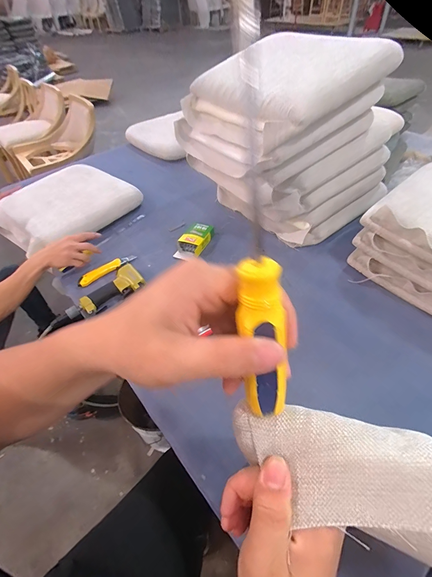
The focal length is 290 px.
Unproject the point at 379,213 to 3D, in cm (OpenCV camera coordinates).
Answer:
(39.6, -18.1, 70.4)

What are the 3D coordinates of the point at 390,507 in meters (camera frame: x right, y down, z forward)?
(0.100, 0.125, 0.166)

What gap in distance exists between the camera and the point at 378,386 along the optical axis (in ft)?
2.054

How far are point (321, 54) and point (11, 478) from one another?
6.270ft

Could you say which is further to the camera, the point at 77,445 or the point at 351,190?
the point at 77,445

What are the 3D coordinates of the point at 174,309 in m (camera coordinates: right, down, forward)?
(-0.025, 0.013, 0.178)

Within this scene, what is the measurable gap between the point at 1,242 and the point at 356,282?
1369 millimetres

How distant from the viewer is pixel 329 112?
0.689 m

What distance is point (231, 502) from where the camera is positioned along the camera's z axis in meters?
0.222

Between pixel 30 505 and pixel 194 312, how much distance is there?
1.541 metres

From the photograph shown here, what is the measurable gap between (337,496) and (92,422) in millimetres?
1462

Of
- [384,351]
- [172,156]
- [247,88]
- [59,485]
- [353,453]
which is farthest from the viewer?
[172,156]

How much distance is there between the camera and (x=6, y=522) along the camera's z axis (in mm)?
1167

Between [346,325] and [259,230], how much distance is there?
448 mm

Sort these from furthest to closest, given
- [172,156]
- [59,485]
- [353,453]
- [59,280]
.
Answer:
[172,156]
[59,485]
[59,280]
[353,453]

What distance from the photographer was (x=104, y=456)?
4.166 feet

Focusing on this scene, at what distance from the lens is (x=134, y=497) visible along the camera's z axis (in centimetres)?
63.3

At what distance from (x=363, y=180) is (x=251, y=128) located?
43.0 cm

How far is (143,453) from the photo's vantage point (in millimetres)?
1248

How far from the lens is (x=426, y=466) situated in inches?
6.35

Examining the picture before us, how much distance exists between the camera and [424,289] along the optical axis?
69.3 centimetres

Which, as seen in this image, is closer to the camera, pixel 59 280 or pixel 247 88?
pixel 247 88

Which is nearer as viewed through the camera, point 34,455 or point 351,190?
point 351,190
